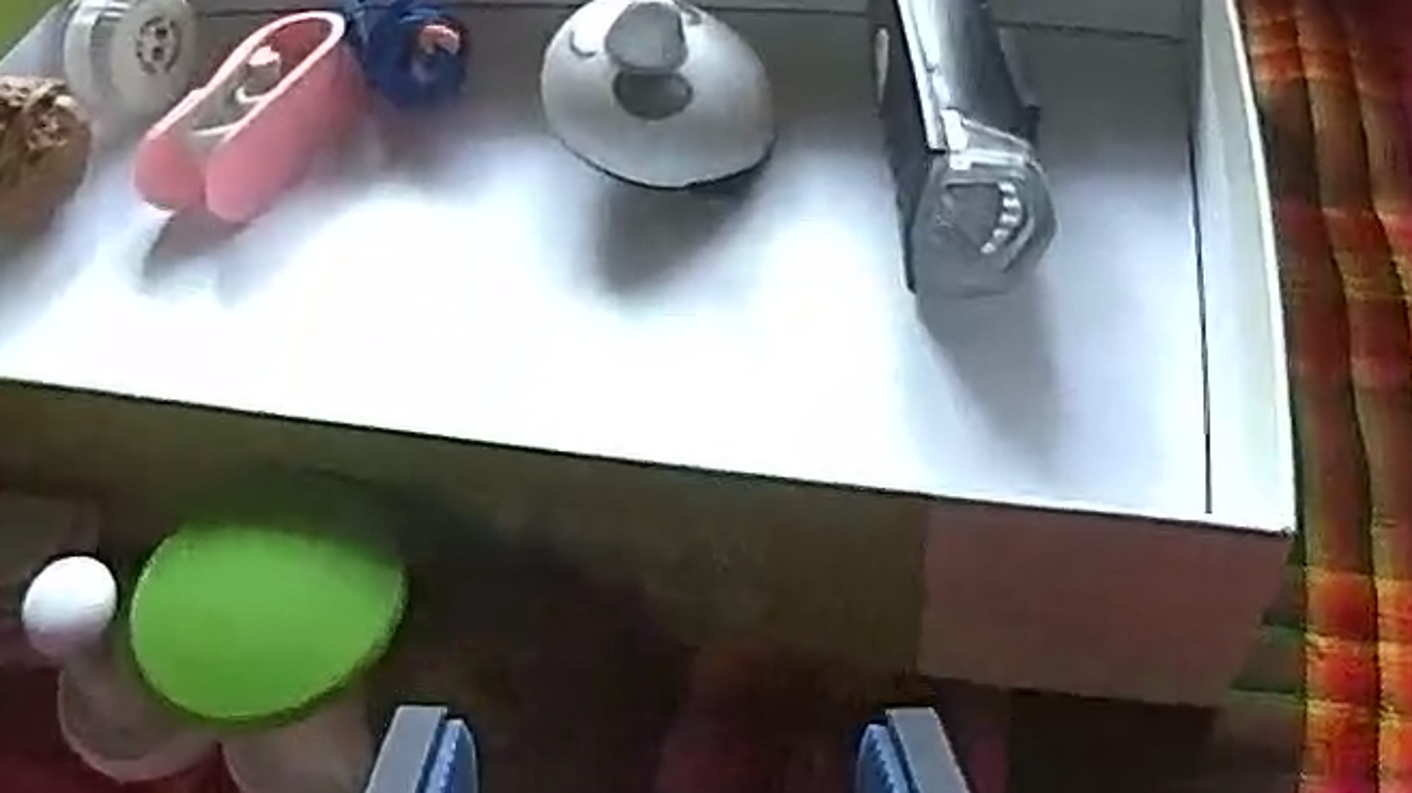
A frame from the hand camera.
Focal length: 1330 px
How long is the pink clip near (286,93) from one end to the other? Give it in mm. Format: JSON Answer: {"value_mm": 47}
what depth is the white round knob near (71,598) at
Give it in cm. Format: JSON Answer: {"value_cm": 14.2}
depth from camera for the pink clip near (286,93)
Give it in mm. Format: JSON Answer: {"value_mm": 230}
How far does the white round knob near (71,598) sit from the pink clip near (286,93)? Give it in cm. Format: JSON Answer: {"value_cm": 11.9}
